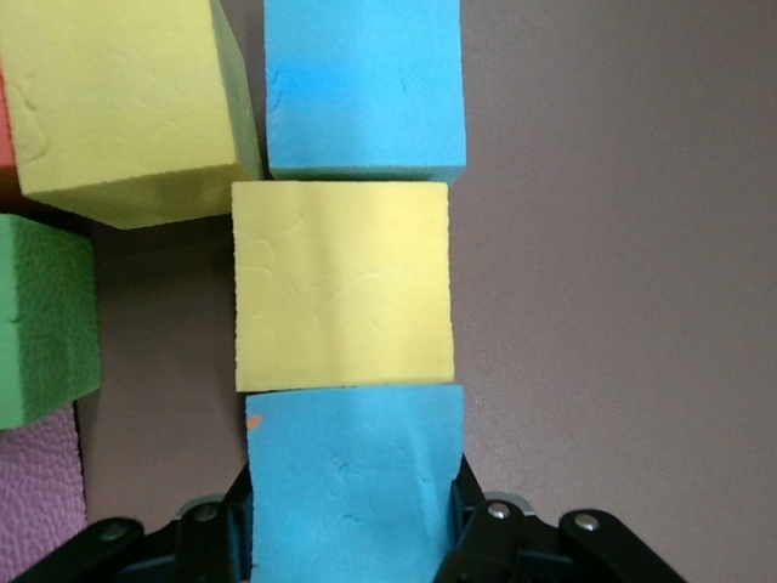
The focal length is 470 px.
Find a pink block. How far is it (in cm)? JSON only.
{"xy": [41, 480], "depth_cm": 15.7}
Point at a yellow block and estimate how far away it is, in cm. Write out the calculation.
Pixel: (341, 261)
Edge pixels: (237, 287), (448, 282)
Span in the image = √((448 − 237)² + (287 − 282)²) = 211 px
Real span ≈ 6.0 cm
Depth = focal length × real span ÷ span in the image = 470 × 6.0 ÷ 211 = 13.4 cm
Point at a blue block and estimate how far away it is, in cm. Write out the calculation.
Pixel: (366, 91)
Edge pixels: (267, 91), (461, 91)
Span in the image = 461 − 267 = 194 px
Real span ≈ 5.8 cm
Depth = focal length × real span ÷ span in the image = 470 × 5.8 ÷ 194 = 14.1 cm
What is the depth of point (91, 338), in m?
0.176
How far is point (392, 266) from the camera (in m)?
0.136
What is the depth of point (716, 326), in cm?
21.3
